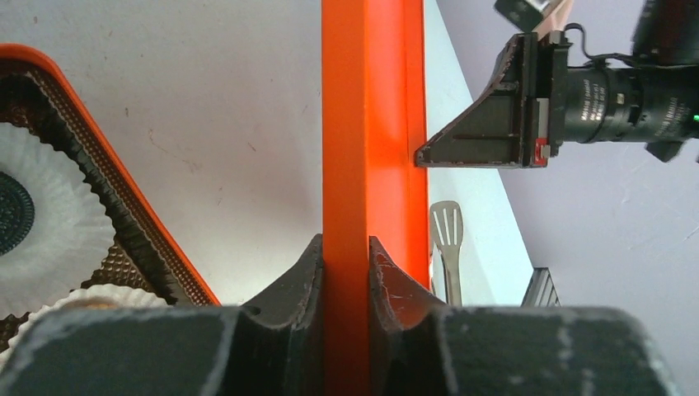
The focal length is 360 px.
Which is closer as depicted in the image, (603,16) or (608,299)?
(603,16)

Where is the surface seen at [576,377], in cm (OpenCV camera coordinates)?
(1.9, 1.5, 2.9)

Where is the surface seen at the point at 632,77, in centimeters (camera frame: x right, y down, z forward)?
(20.5, -8.9, 25.6)

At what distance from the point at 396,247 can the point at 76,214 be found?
178 millimetres

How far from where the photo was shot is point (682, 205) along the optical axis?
1.815 ft

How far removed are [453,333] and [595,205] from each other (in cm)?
73.0

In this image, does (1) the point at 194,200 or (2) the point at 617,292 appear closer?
(1) the point at 194,200

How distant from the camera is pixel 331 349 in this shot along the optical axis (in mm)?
109

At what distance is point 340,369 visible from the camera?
108 mm

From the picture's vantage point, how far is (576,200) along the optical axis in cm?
64.2

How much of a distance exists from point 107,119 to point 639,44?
14.42 inches

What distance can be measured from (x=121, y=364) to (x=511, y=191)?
0.754 meters

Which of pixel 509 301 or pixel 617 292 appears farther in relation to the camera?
pixel 617 292

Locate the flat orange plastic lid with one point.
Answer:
(371, 99)

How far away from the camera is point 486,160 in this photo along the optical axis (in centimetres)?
28.2

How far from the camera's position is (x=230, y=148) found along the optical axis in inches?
10.58

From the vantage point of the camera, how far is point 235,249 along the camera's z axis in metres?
0.258

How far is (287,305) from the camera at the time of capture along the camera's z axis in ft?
0.250
